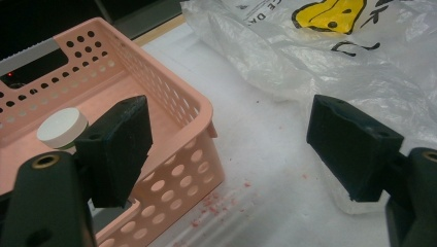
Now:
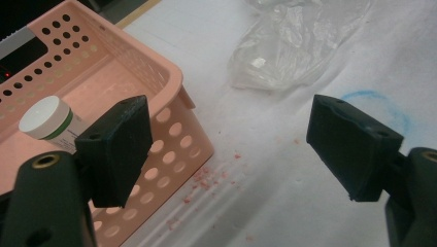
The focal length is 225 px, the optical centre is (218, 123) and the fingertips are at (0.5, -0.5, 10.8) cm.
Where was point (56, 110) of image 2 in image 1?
[75, 122]
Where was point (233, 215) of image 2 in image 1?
[241, 243]
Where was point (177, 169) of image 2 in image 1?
[190, 192]
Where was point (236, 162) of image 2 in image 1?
[246, 190]
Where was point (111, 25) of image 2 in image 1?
[131, 42]
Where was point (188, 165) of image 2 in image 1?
[200, 189]
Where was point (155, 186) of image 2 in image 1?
[168, 208]
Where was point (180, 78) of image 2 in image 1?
[211, 112]
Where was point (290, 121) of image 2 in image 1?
[299, 156]
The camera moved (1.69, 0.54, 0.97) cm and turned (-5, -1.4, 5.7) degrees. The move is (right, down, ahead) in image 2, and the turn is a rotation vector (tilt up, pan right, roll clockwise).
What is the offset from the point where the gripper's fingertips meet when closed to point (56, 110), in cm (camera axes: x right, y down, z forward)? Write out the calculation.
Match in image 1: (75, 122)
Lens distortion: small
With the camera's turn undone = (75, 122) rotated by (5, 1.4, -5.7) degrees = (82, 116)
Parallax in x = 82 − 56 = 26 px
Pixels from centre = 82 − 218 = -136 px
Depth = (focal length × move right − pixels from centre × move ahead) ÷ parallax = (225 × 1.69 − (-136) × 0.97) ÷ 26 = (380.25 − (-131.92)) ÷ 26 = 512.17 ÷ 26 = 19.7 cm
Right of the camera ≈ -14.4 cm
Down from the camera ≈ -1.2 cm
Offset = (right, down, depth) − fingertips = (-14.4, -1.2, 19.7) − (0.5, -0.5, 10.8) = (-14.9, -0.7, 8.9) cm
Is that point where the fingertips would close? no
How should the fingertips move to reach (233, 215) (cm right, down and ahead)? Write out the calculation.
Match in image 1: (241, 243)
Lens distortion: small
With the camera's turn undone = (241, 243) rotated by (5, 1.4, -5.7) degrees = (256, 216)
Parallax in x = 256 − 233 = 23 px
Pixels from centre = 256 − 218 = 38 px
Depth = (focal length × move right − pixels from centre × move ahead) ÷ parallax = (225 × 1.69 − 38 × 0.97) ÷ 23 = (380.25 − 36.86) ÷ 23 = 343.39 ÷ 23 = 14.9 cm
Right of the camera = (x − centre x) × depth ÷ focal length = (233 − 218) × 14.9 ÷ 225 = 1.0 cm
Down from the camera = (y − centre y) × depth ÷ focal length = (215 − 123) × 14.9 ÷ 225 = 6.1 cm
Offset = (right, down, depth) − fingertips = (1.0, 6.1, 14.9) − (0.5, -0.5, 10.8) = (0.5, 6.6, 4.1) cm
Is that point where the fingertips would close? no
